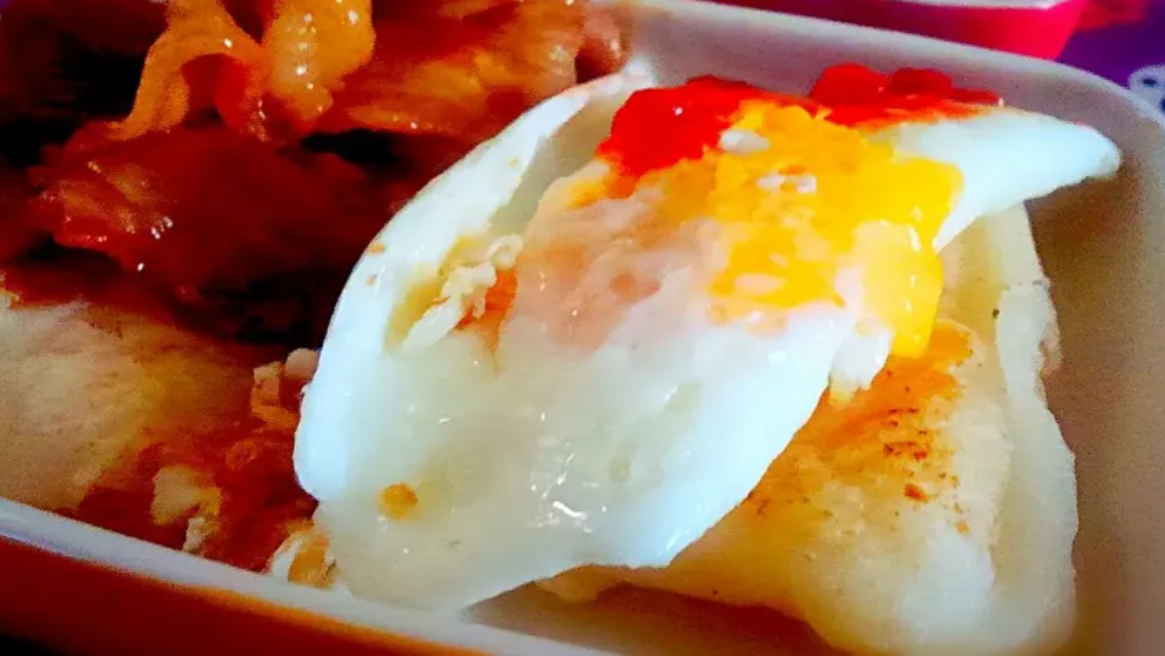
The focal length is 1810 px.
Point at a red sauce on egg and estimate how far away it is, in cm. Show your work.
Position in the image: (722, 101)
Endpoints: (598, 148), (1000, 98)
Size in the image = sqrt((1000 - 598)^2 + (148 - 98)^2) = 405 px
Actual size: about 4.6 cm
Depth = focal length * actual size / size in the image = 1810 * 4.6 / 405 = 20.6 cm
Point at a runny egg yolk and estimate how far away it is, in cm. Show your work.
Position in the image: (796, 193)
Endpoints: (614, 127), (937, 255)
Size in the image = sqrt((937 - 614)^2 + (255 - 127)^2) = 347 px
Actual size: about 3.6 cm
Depth = focal length * actual size / size in the image = 1810 * 3.6 / 347 = 18.8 cm
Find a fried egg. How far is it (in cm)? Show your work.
Position in the image: (642, 316)
Endpoints: (317, 498), (1050, 117)
Size in the image = sqrt((1050 - 317)^2 + (498 - 117)^2) = 826 px
Actual size: about 8.2 cm
Depth = focal length * actual size / size in the image = 1810 * 8.2 / 826 = 18.0 cm
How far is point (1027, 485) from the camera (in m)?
0.186
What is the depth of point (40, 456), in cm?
19.1
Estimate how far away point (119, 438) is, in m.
0.190
